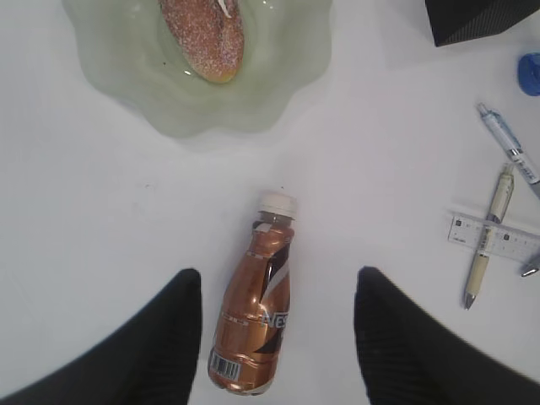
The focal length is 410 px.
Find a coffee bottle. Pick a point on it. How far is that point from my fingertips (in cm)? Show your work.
Where the fingertips would meet: at (278, 298), depth ≈ 12.0 cm
Coffee bottle: at (253, 320), depth ≈ 33.3 cm
Forward = object depth - fingertip depth = 33.3 - 12.0 = 21.3 cm
Right of the fingertips ≈ -1.6 cm
Down from the fingertips ≈ 7.3 cm
Distance = sqrt(forward^2 + right^2 + down^2) = sqrt(21.3^2 + (-1.6)^2 + 7.3^2) = 22.6 cm
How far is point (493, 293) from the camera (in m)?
0.410
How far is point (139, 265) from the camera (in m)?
0.381
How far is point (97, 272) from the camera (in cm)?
37.8
